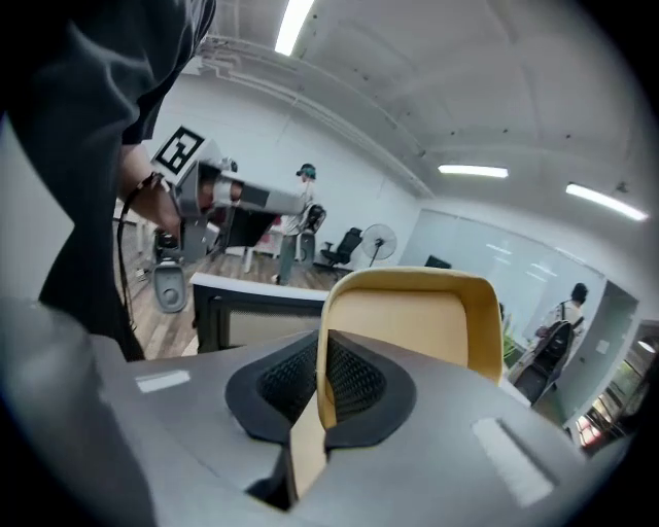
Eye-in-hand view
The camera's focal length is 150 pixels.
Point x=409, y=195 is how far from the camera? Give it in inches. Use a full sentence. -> Measured from the camera, point x=409, y=195 is 152.3 inches away.
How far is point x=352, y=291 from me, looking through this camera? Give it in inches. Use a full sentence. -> The camera is separated from point x=352, y=291 by 5.1 inches.
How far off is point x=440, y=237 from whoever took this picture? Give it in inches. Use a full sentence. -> The range from the camera to point x=440, y=237 is 140.3 inches.
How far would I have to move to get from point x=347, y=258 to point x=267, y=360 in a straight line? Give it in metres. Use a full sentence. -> The real-world distance between point x=347, y=258 and point x=267, y=360 is approximately 3.569 metres.
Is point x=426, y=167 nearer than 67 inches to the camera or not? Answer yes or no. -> No.
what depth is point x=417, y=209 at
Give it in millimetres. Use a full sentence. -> Point x=417, y=209 sits 4141 millimetres from the camera.
